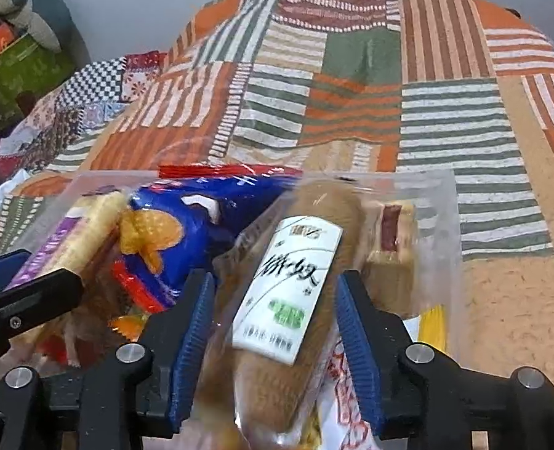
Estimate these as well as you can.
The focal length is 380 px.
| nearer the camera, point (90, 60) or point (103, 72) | point (103, 72) |
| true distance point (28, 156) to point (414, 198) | 37.1 inches |
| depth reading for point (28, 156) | 31.5 inches |
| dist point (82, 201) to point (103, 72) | 33.9 inches |
